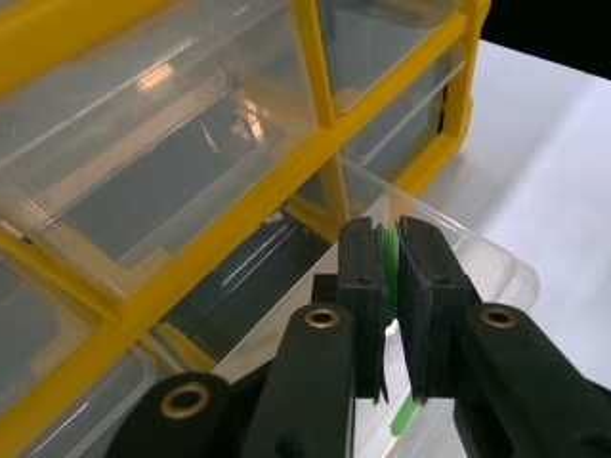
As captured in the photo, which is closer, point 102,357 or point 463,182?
point 102,357

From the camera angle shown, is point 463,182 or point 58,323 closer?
point 58,323

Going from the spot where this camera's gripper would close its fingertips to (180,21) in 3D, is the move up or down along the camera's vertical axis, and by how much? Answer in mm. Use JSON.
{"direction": "up", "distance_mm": 63}

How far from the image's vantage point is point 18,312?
132mm

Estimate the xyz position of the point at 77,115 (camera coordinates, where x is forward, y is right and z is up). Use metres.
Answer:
(0.106, -0.055, 0.028)

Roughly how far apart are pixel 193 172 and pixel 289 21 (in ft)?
0.21

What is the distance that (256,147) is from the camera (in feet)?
0.57

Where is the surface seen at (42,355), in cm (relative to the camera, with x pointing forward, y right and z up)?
(14.5, -8.6, -4.2)

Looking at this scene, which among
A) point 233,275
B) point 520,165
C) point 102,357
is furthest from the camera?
point 520,165

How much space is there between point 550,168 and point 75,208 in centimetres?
31.3

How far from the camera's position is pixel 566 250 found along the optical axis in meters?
0.26

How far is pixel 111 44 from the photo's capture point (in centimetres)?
10.7

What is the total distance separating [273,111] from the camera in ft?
0.56

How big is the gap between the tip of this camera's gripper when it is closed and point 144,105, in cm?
8.2

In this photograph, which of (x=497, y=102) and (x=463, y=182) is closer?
(x=463, y=182)

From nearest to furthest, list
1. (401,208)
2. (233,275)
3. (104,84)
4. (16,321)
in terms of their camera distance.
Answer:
(104,84) → (16,321) → (401,208) → (233,275)

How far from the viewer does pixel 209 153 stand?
15.7 centimetres

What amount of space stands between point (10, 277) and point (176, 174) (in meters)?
0.06

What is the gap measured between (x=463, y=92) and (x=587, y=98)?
149mm

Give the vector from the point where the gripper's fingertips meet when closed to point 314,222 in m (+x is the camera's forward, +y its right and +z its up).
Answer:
(0.169, -0.014, 0.012)

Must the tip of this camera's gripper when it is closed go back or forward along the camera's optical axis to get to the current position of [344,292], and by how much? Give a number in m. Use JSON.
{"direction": "back", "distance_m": 0.035}

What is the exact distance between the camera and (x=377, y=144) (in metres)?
0.22

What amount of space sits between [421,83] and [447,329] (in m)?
0.19

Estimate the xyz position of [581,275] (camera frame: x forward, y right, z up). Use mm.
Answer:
(252, 179, -30)

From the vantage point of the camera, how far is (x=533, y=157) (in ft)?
1.02

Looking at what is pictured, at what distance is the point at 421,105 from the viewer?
0.767 feet

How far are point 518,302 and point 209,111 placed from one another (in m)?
0.13
